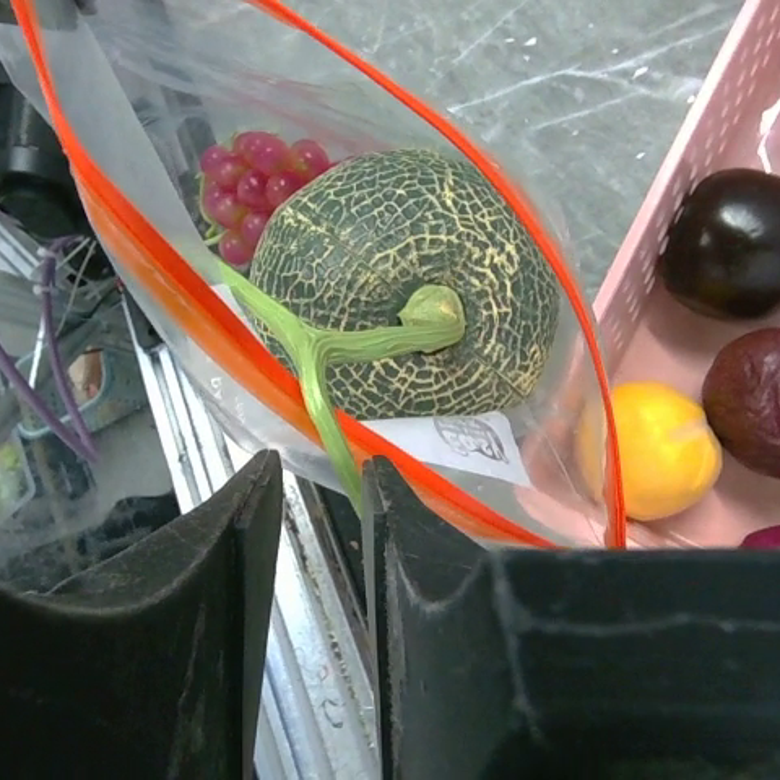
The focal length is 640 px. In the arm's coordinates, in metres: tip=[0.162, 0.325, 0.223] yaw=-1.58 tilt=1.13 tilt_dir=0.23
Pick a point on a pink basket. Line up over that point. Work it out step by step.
Pink basket: at (774, 109)
Spot straight below the gripper: (333, 457)
Offset right in the picture ≈ 0.133 m
Offset up in the picture ≈ 0.181 m
Picture right, in the arm's axes = (cos(yaw), sin(yaw)) = (cos(-1.58), sin(-1.58)) = (-0.009, -1.000)
Picture up, in the arm's axes = (-sin(yaw), cos(yaw)) = (1.000, -0.009)
Move = offset right · picture right + offset up · picture up = 0.133 · (-0.009, -1.000) + 0.181 · (1.000, -0.009) = (0.180, -0.135) m
Target = tip + move = (0.162, 0.325) + (0.180, -0.135) = (0.342, 0.190) m
Length of the move = √(0.180² + (-0.135)²) = 0.225 m
Lined up before moving (within 0.02 m)? 0.225 ≥ 0.02, so no
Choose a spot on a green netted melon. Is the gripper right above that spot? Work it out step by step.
Green netted melon: at (390, 223)
Spot straight below the gripper: (333, 457)
Offset right in the picture ≈ 0.000 m
Offset up in the picture ≈ 0.074 m
Picture right, in the arm's axes = (cos(yaw), sin(yaw)) = (cos(-1.58), sin(-1.58)) = (-0.009, -1.000)
Picture up, in the arm's axes = (-sin(yaw), cos(yaw)) = (1.000, -0.009)
Move = offset right · picture right + offset up · picture up = 0.000 · (-0.009, -1.000) + 0.074 · (1.000, -0.009) = (0.074, -0.001) m
Target = tip + move = (0.162, 0.325) + (0.074, -0.001) = (0.236, 0.324) m
Length of the move = √(0.074² + (-0.001)²) = 0.074 m
Lined up (within 0.02 m)? 0.074 ≥ 0.02, so no
